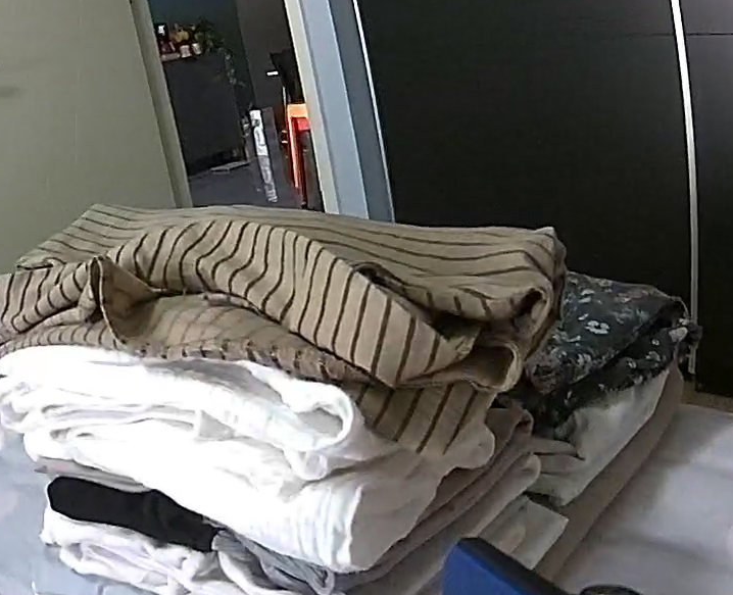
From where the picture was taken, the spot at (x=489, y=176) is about 1.8 meters away.
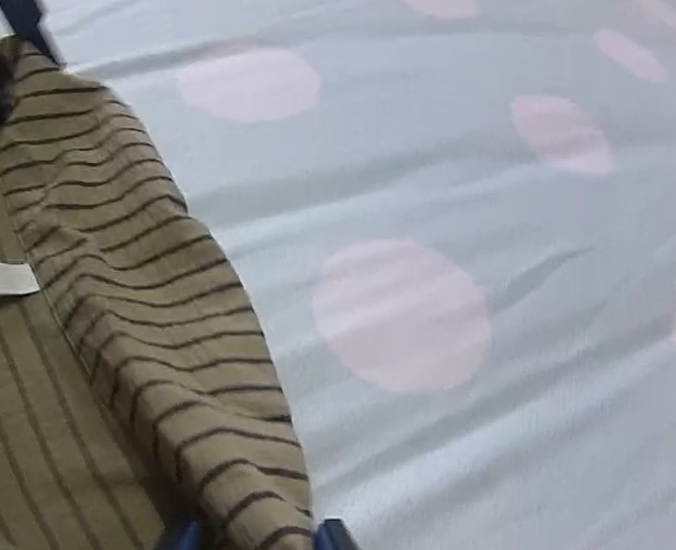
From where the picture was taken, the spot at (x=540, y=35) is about 0.4 meters away.
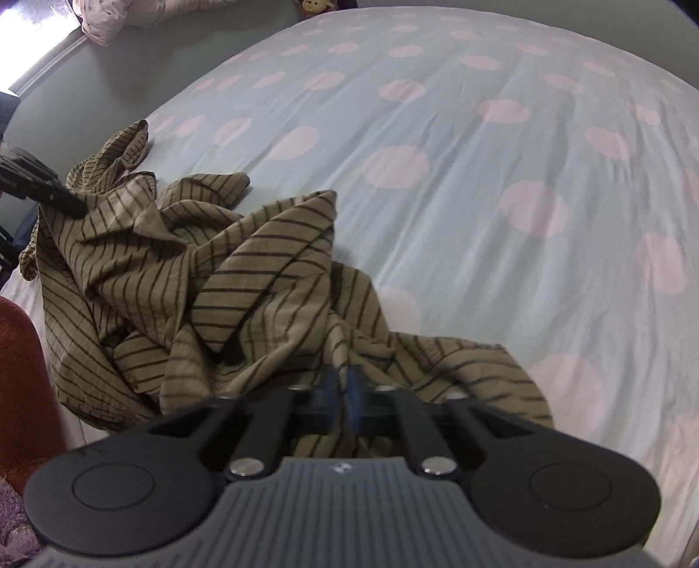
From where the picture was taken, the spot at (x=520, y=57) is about 0.4 meters away.
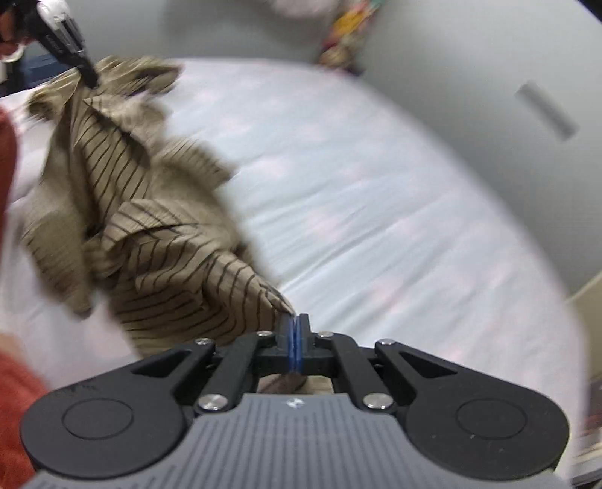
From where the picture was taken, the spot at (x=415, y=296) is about 0.4 meters away.
